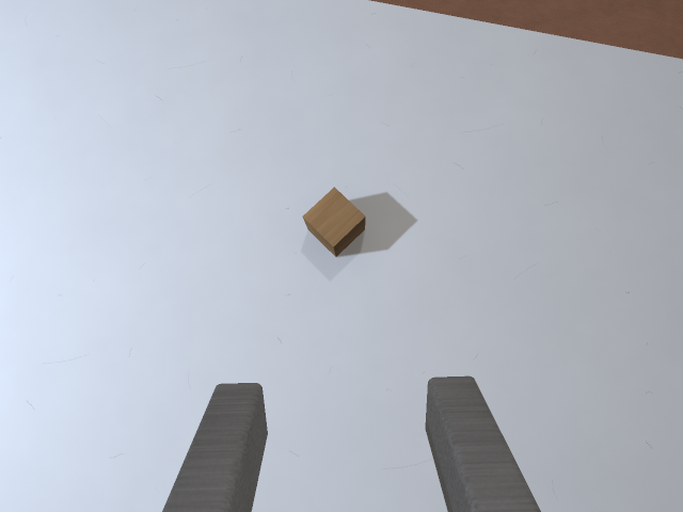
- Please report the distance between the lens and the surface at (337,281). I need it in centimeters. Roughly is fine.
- ~36 cm
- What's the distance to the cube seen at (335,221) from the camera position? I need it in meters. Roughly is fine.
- ~0.33 m
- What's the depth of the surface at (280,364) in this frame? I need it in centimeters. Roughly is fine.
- ~34 cm
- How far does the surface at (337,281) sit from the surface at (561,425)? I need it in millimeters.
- ~215 mm
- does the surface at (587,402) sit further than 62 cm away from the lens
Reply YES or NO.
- NO
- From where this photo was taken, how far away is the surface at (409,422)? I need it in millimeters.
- ~329 mm
